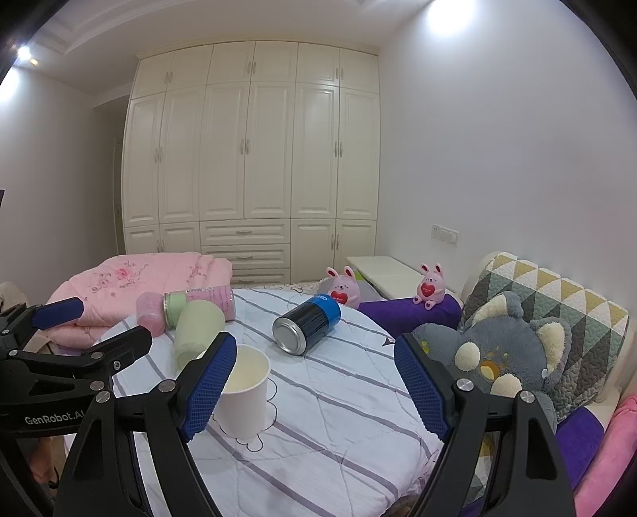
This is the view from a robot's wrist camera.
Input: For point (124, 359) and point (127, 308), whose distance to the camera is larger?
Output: Looking at point (124, 359) and point (127, 308), the one further back is point (127, 308).
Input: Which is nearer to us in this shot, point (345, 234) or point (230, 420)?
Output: The nearer to the camera, of point (345, 234) and point (230, 420), is point (230, 420).
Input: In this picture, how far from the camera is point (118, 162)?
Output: Seen from the camera, point (118, 162) lies at a depth of 2.30 m.
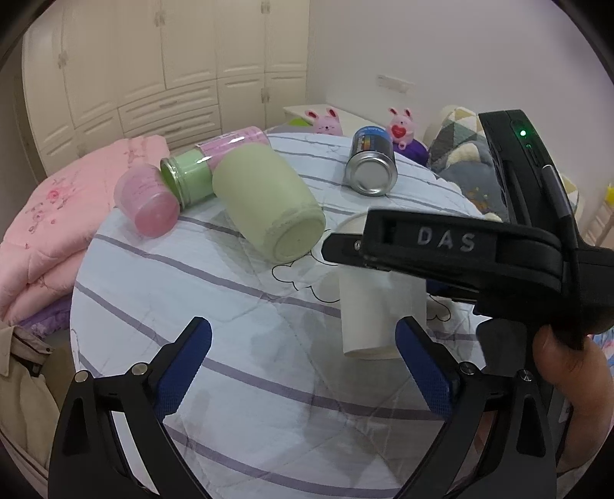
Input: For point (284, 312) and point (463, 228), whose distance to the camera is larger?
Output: Looking at point (284, 312) and point (463, 228), the one further back is point (284, 312).
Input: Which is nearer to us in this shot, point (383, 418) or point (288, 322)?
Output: The nearer to the camera, of point (383, 418) and point (288, 322), is point (383, 418).
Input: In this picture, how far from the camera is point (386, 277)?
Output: Seen from the camera, point (386, 277) lies at a depth of 0.13 m.
